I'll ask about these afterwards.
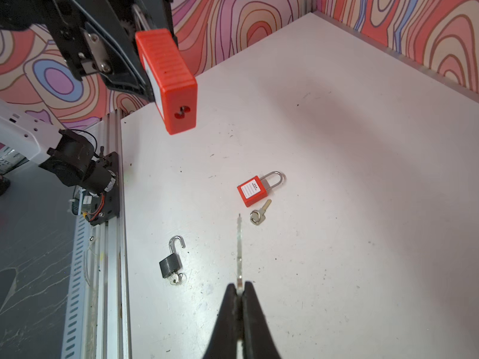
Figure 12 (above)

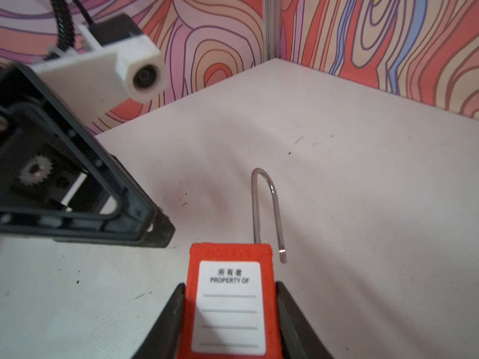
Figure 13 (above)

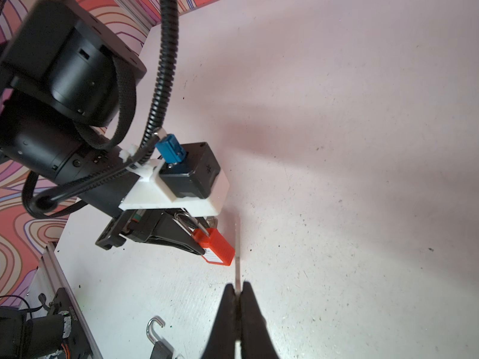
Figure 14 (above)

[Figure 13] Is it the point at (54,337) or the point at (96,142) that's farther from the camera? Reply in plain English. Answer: That would be the point at (54,337).
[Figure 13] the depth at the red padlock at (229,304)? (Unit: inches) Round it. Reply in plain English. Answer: The camera is 3 inches from the red padlock at (229,304).
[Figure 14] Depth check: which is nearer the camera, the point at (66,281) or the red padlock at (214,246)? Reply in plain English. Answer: The red padlock at (214,246), it seems.
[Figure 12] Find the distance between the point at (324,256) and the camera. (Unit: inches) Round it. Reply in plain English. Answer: 12 inches.
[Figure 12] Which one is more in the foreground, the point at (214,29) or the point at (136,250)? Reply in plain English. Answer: The point at (136,250), it seems.
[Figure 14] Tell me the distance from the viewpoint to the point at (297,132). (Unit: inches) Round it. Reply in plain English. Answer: Close to 10 inches.
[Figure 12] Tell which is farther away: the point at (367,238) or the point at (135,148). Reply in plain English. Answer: That's the point at (135,148).
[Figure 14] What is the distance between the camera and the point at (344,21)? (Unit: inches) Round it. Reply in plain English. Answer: Maybe 11 inches.
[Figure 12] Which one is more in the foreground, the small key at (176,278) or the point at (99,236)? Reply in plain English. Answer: The small key at (176,278) is nearer the lens.
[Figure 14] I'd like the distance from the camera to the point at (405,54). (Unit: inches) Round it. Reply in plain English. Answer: 9 inches, roughly.
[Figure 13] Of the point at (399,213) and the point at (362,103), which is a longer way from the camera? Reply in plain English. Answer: The point at (362,103) is deeper.
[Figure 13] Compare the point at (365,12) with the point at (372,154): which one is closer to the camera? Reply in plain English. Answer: Looks like the point at (372,154).
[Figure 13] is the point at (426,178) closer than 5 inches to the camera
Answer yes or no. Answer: No
